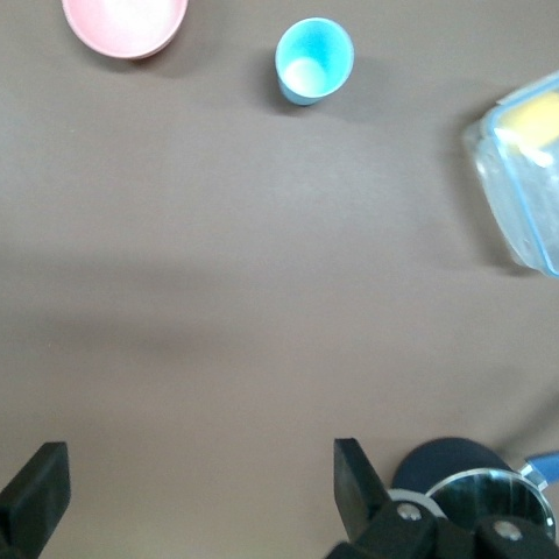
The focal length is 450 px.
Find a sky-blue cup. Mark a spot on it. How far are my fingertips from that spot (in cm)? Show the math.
Where the fingertips would meet: pixel (203, 445), depth: about 16.4 cm
Sky-blue cup: pixel (315, 57), depth: about 52.0 cm
Ahead = object depth - fingertip depth = 52.0 - 16.4 = 35.6 cm
Right of the fingertips: about 10.5 cm
Down from the fingertips: about -31.9 cm
Total distance = sqrt(ahead^2 + right^2 + down^2) = sqrt(35.6^2 + 10.5^2 + (-31.9)^2) = 48.9 cm
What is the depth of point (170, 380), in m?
0.60
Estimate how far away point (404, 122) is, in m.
0.54
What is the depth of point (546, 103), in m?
0.48
